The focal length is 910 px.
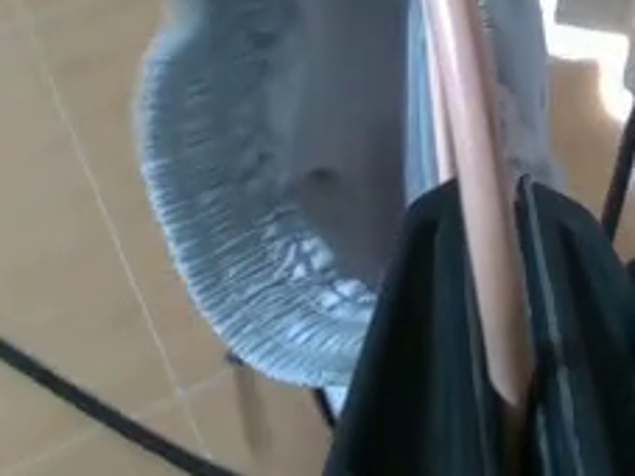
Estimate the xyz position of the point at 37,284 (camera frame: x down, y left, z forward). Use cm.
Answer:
(6.6, 39.1, 134.3)

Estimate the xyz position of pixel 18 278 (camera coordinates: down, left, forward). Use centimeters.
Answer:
(5.8, 42.1, 135.1)

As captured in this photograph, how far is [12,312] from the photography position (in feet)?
4.341

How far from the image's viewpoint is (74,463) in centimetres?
118.2

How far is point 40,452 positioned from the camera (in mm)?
1199

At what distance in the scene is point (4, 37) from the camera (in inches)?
63.47

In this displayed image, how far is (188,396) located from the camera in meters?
1.209

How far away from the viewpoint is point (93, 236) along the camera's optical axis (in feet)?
4.490

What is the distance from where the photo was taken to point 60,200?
4.638ft

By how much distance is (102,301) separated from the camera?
1.307 meters

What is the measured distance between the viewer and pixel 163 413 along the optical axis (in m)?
1.203

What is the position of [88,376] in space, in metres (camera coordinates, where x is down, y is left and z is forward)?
(0.184, 0.300, 1.250)
